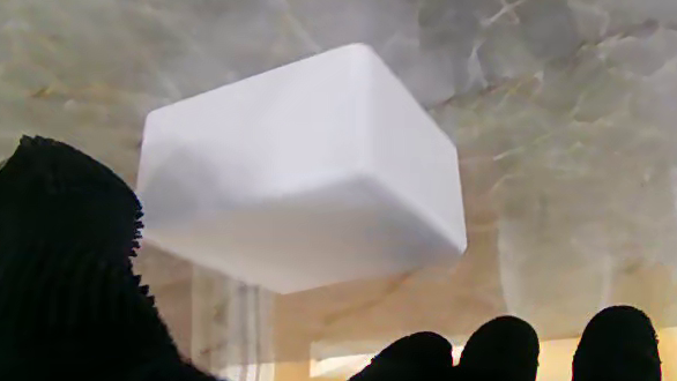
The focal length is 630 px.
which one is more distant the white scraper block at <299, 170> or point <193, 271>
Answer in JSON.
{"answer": "point <193, 271>"}
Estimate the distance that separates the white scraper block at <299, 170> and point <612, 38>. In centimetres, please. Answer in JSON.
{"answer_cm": 7.2}
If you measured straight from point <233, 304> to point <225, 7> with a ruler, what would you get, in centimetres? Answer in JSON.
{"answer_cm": 19.4}
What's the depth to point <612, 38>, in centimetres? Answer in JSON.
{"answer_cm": 12.8}
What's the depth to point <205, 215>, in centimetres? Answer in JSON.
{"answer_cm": 13.5}
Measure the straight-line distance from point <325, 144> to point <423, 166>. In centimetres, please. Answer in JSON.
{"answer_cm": 2.8}
